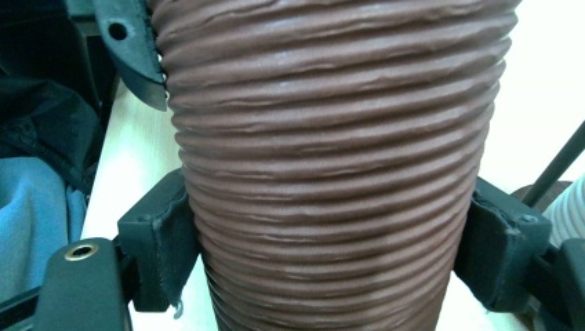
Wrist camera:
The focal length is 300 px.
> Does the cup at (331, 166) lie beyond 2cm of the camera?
yep
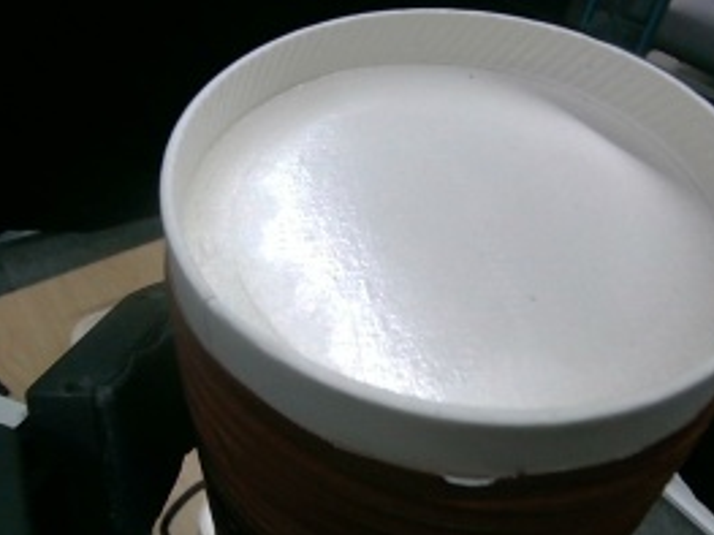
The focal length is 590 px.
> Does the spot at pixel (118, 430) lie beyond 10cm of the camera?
nope
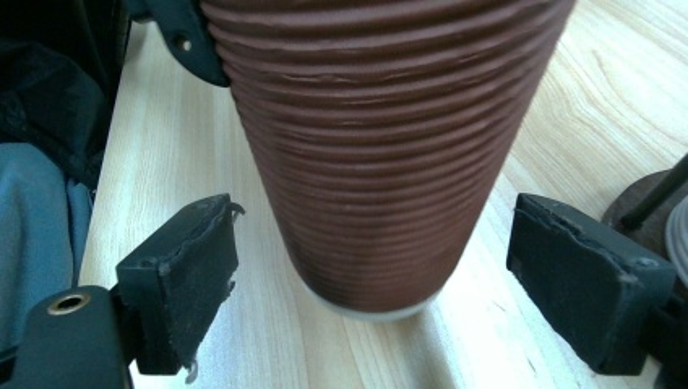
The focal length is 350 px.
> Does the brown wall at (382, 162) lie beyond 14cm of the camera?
nope
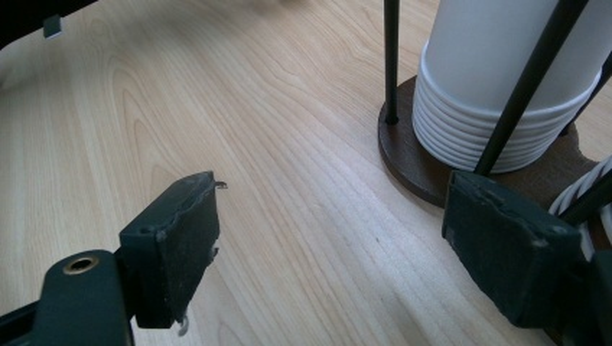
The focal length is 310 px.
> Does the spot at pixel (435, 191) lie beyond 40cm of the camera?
nope
